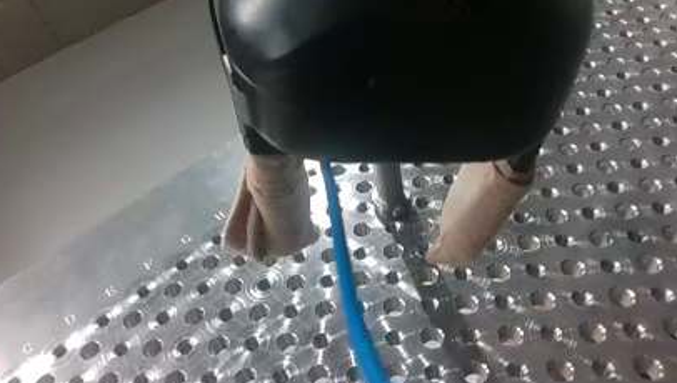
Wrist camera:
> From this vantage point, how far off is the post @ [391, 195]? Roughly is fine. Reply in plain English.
The camera sees the post @ [391, 195] at a depth of 0.23 meters.
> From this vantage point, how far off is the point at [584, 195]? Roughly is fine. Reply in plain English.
The camera sees the point at [584, 195] at a depth of 0.22 meters.
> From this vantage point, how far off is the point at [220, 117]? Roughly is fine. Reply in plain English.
The camera sees the point at [220, 117] at a depth of 1.58 meters.
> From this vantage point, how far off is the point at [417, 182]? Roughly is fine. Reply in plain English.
The camera sees the point at [417, 182] at a depth of 0.25 meters.
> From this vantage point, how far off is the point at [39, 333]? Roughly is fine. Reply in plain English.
The camera sees the point at [39, 333] at a depth of 0.22 meters.
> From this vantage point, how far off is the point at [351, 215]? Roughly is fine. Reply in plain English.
The camera sees the point at [351, 215] at a depth of 0.24 meters.
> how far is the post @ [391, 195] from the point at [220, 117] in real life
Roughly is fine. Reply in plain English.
The point at [220, 117] and the post @ [391, 195] sit about 1.42 meters from each other.
